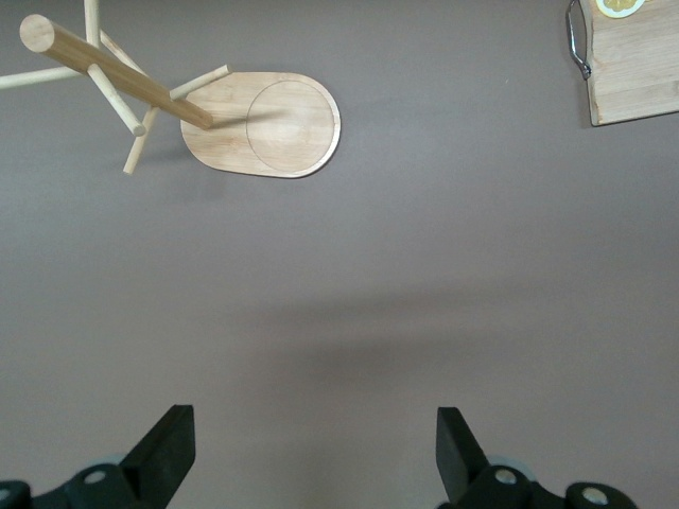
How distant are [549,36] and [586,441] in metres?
0.557

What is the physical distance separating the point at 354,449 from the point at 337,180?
0.394 metres

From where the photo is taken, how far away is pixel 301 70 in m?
0.543

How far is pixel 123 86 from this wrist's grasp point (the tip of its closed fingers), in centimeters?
34.6

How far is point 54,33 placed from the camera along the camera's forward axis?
0.273 meters

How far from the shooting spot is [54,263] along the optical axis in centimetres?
60.3

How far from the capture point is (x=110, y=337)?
0.613 m

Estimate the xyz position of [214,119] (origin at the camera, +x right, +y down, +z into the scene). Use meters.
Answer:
(-0.172, -0.188, 0.552)

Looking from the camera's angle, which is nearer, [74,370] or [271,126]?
[271,126]

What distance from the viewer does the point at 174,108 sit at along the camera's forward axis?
454 millimetres

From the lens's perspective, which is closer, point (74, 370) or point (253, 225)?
point (253, 225)

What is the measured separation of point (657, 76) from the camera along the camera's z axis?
49.9cm

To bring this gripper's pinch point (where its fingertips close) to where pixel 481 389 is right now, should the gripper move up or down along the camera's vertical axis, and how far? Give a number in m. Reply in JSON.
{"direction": "down", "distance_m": 0.125}

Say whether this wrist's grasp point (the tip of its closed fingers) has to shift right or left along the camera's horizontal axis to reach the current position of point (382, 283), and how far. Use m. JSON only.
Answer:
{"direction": "right", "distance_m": 0.066}

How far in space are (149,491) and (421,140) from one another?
1.671 ft

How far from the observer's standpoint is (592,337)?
56.5 cm

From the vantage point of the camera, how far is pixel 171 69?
55.4 centimetres

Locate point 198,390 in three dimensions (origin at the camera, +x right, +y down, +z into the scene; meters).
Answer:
(-0.216, 0.198, 0.615)

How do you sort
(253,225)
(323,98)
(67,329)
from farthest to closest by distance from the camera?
(67,329) → (253,225) → (323,98)

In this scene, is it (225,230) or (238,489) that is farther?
(238,489)

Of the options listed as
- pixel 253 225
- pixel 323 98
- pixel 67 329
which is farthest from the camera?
pixel 67 329

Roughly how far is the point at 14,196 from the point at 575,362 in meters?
0.837

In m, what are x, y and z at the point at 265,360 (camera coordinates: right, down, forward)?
(-0.113, 0.148, 0.602)

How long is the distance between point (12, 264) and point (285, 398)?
45.3 centimetres

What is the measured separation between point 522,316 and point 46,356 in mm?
709

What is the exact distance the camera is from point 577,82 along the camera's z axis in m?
0.522

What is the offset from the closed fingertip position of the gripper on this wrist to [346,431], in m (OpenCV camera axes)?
(0.016, 0.193, 0.444)
